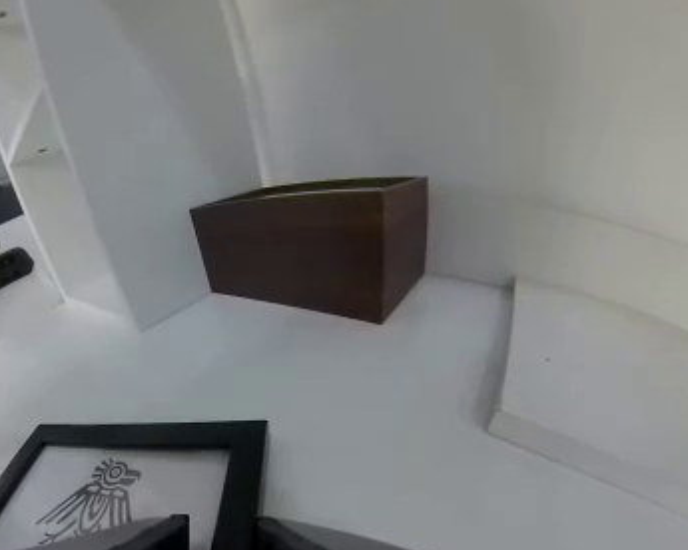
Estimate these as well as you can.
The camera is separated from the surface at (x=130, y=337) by 9.4 in.
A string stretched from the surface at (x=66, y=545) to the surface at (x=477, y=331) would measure 10.4 in.
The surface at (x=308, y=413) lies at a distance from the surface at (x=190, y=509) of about 3.2 in.
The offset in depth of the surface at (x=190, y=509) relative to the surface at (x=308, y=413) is -2.5 in.
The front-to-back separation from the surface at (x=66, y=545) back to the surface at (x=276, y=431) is 4.2 in.
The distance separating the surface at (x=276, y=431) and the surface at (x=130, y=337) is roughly 7.9 in.
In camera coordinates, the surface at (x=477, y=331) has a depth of 9.2 in.
